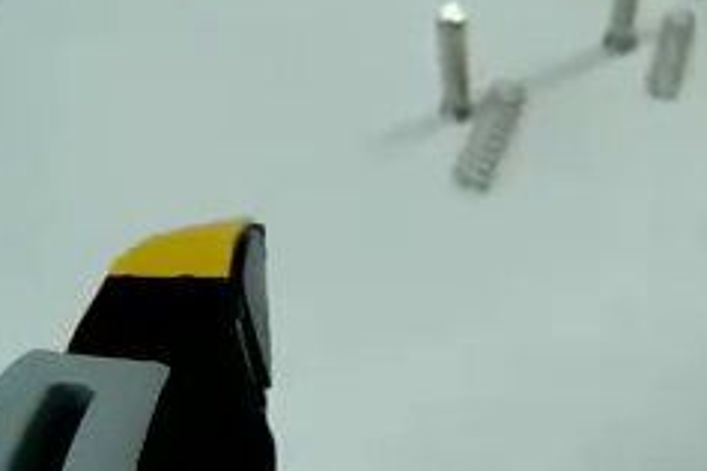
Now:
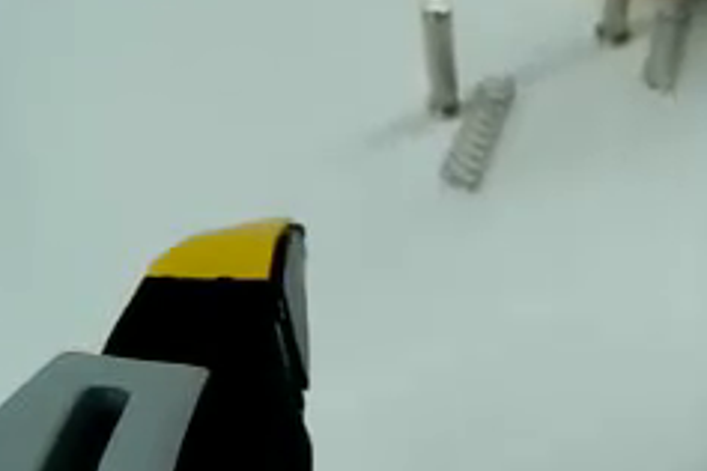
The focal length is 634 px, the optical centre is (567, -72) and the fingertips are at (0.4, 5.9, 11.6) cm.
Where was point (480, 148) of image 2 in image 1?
[491, 150]
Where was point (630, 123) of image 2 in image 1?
[636, 129]
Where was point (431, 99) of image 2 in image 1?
[443, 103]
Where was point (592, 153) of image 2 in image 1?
[597, 157]
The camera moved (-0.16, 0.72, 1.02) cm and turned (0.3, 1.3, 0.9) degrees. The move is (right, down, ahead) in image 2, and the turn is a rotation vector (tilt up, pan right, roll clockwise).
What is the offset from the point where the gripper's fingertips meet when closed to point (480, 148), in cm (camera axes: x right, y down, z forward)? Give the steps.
In image 1: (491, 150)
Lens distortion: small
Corrected for the turn = (491, 150) rotated by (-0.3, -1.3, -0.9) degrees = (480, 156)
Disparity in y = 156 − 148 = 8 px, too small to triangulate
Depth by eye ≈ 24.4 cm
Right of the camera ≈ -3.5 cm
Down from the camera ≈ 8.9 cm
From the fingertips = (right, down, depth) − fingertips = (-3.5, 8.9, 24.4) − (0.4, 5.9, 11.6) = (-3.9, 3.0, 12.8) cm
Between the fingers? no
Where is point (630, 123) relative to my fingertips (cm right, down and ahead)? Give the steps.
In image 1: (636, 129)
Lens distortion: small
Corrected for the turn = (636, 129) rotated by (-0.3, -1.3, -0.9) degrees = (625, 131)
Disparity in y = 131 − 123 = 8 px, too small to triangulate
Depth by eye ≈ 26.2 cm
Right of the camera ≈ 2.7 cm
Down from the camera ≈ 8.4 cm
From the fingertips = (right, down, depth) − fingertips = (2.7, 8.4, 26.2) − (0.4, 5.9, 11.6) = (2.3, 2.5, 14.6) cm
Between the fingers? no
